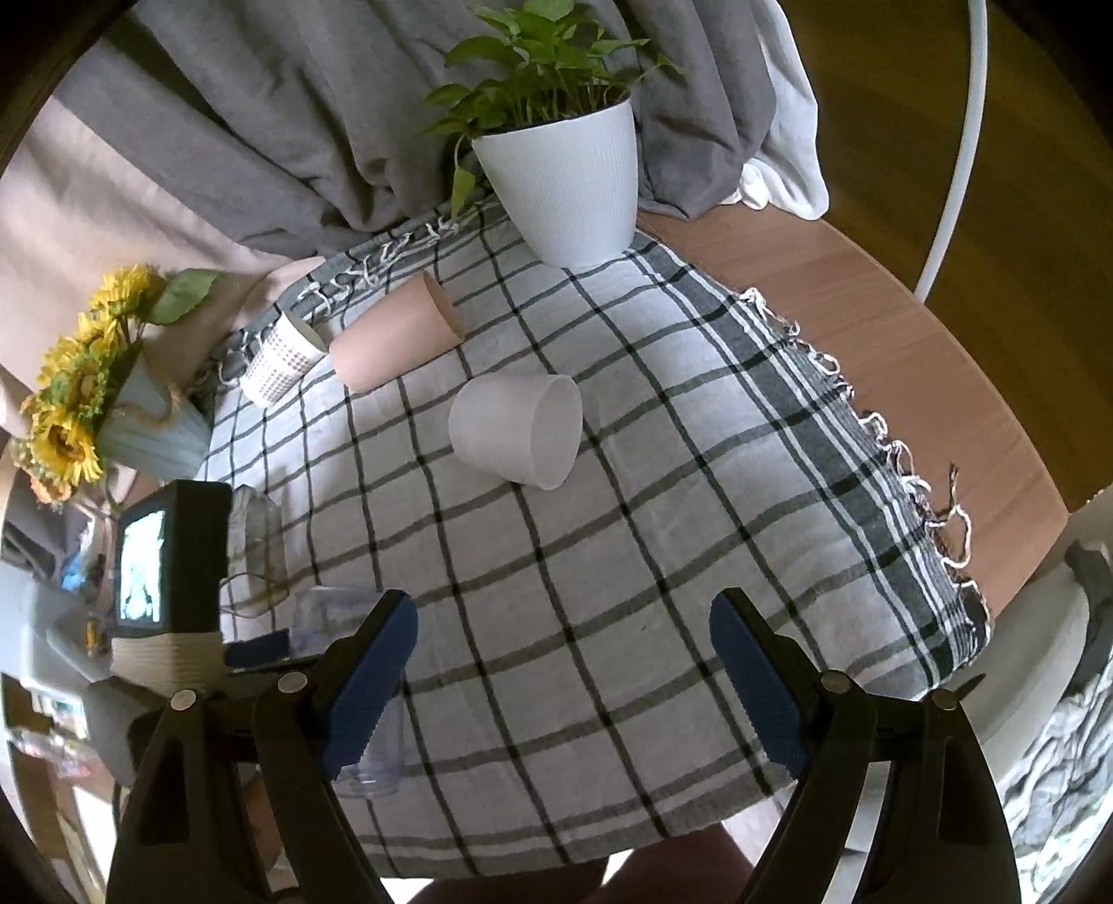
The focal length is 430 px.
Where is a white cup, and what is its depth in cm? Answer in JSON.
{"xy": [515, 428], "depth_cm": 22.9}
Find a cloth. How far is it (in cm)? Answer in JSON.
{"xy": [577, 720], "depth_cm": 20.8}
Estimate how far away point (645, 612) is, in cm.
22.7
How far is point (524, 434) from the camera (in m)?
0.226
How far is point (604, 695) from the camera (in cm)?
21.2
